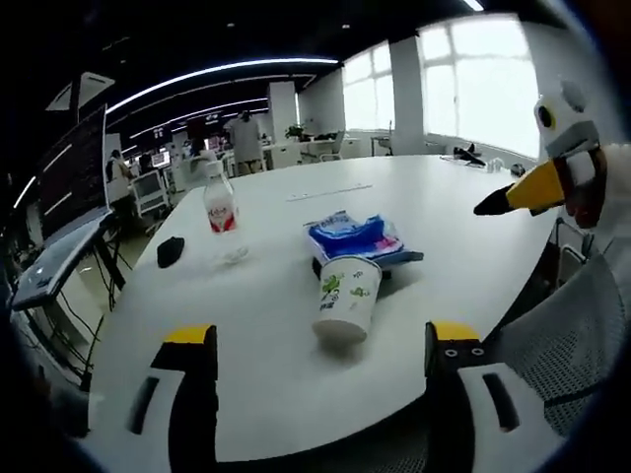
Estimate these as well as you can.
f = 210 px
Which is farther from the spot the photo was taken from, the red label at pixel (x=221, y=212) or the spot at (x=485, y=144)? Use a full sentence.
Of the red label at pixel (x=221, y=212) and the spot at (x=485, y=144), the one with the larger depth is the spot at (x=485, y=144).

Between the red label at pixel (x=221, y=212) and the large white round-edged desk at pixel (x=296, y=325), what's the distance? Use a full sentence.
In the real scene, the red label at pixel (x=221, y=212) and the large white round-edged desk at pixel (x=296, y=325) are separated by 20.6 centimeters, point to point.

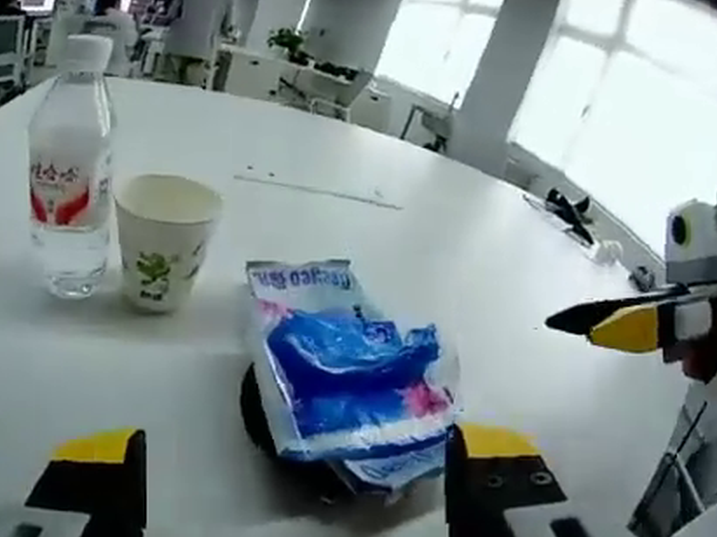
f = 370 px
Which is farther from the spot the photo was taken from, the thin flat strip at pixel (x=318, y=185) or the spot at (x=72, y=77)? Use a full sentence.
Of the thin flat strip at pixel (x=318, y=185) and the spot at (x=72, y=77), the one with the larger depth is the thin flat strip at pixel (x=318, y=185).

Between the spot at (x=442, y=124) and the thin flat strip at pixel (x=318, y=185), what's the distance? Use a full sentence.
In the real scene, the spot at (x=442, y=124) and the thin flat strip at pixel (x=318, y=185) are separated by 272.0 centimeters, point to point.

